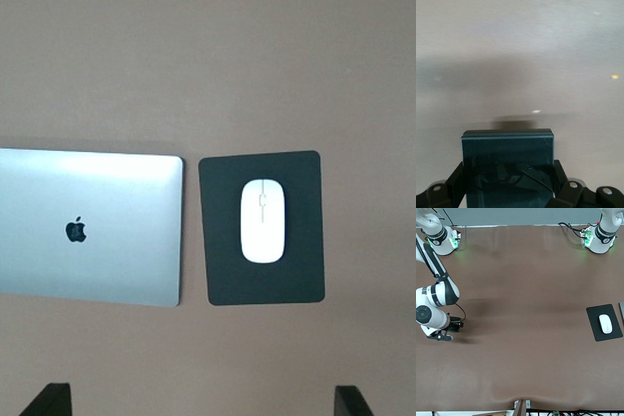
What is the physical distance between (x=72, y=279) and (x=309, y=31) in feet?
1.541

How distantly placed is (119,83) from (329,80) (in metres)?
0.282

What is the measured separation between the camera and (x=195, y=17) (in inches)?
23.82

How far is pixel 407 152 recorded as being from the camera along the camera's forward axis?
0.580 m

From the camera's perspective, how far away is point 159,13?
0.611 metres

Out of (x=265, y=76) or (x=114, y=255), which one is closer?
(x=265, y=76)

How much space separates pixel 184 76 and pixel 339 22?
0.692 feet

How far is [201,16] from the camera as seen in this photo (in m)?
0.604

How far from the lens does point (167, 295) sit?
2.074 feet

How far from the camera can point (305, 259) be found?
609mm

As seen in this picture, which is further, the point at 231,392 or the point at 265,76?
the point at 231,392

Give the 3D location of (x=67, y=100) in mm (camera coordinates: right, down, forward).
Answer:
(-194, -147, 638)

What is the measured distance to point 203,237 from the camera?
24.70 inches

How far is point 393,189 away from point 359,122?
100mm

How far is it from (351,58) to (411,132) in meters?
0.125

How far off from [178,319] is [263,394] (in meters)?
0.167

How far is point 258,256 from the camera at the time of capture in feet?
1.970

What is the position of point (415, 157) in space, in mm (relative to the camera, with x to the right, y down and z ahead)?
(273, -67, 579)

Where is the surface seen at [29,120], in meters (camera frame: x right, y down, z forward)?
(-0.250, -0.122, 0.649)

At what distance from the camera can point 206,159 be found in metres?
0.617

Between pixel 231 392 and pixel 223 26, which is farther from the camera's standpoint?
pixel 231 392
